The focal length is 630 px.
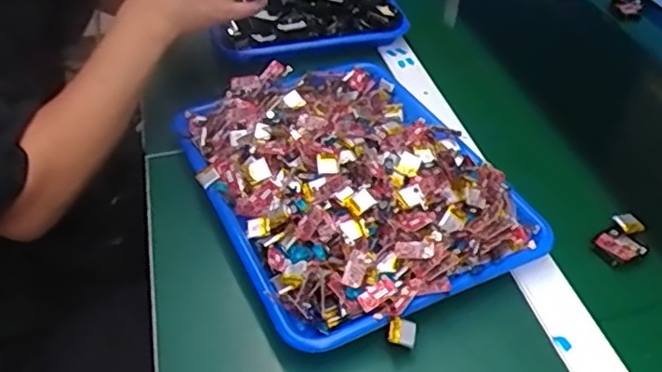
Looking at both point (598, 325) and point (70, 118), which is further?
point (70, 118)

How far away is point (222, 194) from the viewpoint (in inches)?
22.25

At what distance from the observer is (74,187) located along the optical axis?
0.59m

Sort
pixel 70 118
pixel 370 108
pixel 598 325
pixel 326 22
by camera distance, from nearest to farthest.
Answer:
pixel 598 325 < pixel 70 118 < pixel 370 108 < pixel 326 22

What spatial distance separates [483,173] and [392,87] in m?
0.18

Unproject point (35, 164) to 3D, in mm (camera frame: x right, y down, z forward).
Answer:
(-258, -19, 550)

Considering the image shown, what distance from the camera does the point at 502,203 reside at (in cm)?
52.7

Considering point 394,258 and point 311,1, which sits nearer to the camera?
point 394,258

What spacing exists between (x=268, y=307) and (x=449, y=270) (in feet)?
0.46

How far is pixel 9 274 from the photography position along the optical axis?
0.69 metres

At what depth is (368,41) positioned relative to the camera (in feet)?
2.55

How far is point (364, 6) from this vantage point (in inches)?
30.95

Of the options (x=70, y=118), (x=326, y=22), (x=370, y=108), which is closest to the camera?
(x=70, y=118)

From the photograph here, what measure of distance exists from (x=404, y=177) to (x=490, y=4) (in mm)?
1086

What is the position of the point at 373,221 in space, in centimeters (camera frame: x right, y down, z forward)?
(3.5, 2.9, 51.5)

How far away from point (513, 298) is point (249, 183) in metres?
0.24

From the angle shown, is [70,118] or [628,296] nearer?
[628,296]

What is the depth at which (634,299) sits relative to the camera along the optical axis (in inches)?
20.01

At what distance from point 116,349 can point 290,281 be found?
350 mm

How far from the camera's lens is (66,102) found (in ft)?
1.85

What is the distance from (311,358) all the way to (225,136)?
23.9 centimetres

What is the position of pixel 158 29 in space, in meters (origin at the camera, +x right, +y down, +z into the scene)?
(-0.162, -0.147, 0.591)

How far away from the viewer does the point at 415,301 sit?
18.54 inches
